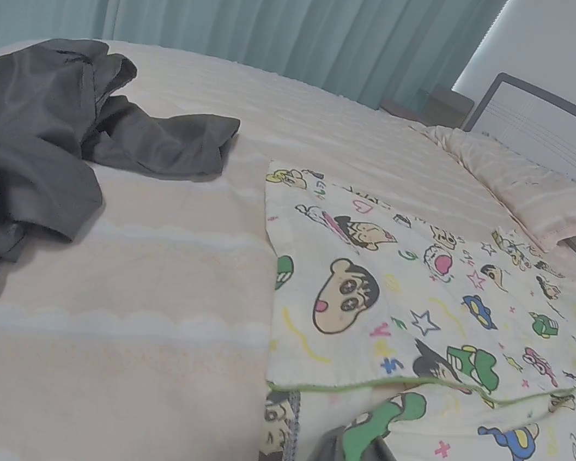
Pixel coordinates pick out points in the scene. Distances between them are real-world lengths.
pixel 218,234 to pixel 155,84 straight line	45.1 centimetres
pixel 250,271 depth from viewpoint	19.2 centimetres
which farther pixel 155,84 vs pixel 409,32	pixel 409,32
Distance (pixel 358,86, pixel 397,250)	143.9 centimetres
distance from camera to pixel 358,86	142.3 centimetres
